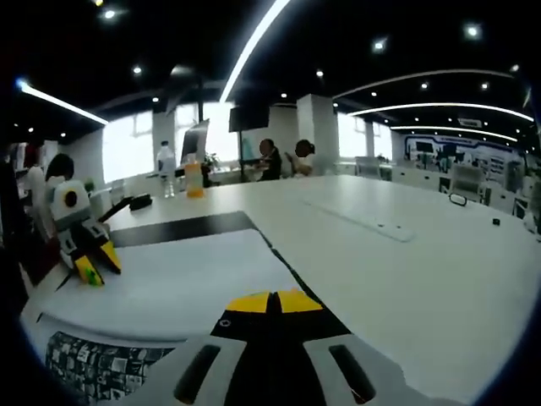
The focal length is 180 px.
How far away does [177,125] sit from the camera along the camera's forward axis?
350.0 centimetres

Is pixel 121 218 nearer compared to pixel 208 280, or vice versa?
pixel 208 280

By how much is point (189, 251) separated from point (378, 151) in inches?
255.71

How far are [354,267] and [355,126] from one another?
5.873 meters

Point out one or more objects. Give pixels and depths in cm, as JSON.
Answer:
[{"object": "white table", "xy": [406, 262], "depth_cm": 15.4}, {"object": "bottle", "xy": [195, 180], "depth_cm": 57.6}]

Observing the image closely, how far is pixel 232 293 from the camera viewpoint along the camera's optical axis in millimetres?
135

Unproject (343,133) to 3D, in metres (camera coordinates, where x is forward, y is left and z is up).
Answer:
(4.636, -2.056, 2.204)

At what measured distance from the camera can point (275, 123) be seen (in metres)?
4.253

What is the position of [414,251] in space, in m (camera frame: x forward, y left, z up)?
(0.170, -0.178, -0.054)

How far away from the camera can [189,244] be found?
0.230 metres

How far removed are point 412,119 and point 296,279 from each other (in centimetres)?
723.3

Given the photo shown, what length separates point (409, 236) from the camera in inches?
8.28

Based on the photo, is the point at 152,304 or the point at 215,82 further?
the point at 215,82

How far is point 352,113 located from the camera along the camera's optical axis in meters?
4.641

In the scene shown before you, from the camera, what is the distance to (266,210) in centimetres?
38.6

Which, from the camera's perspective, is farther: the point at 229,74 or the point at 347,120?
the point at 347,120

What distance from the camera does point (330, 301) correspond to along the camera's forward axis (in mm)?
123

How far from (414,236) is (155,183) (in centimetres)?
446.3
